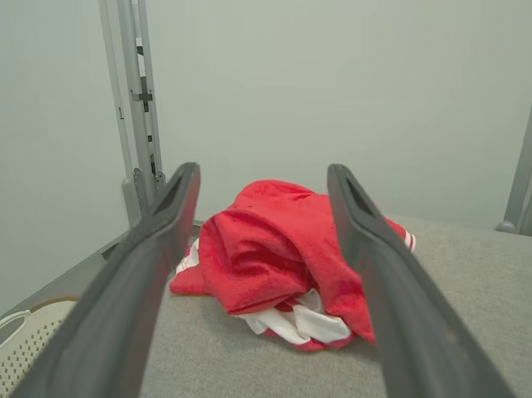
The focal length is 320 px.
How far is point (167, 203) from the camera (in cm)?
9.0
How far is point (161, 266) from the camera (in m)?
0.076
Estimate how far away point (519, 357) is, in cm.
25.4
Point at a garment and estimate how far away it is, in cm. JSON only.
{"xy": [263, 262], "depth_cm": 27.8}
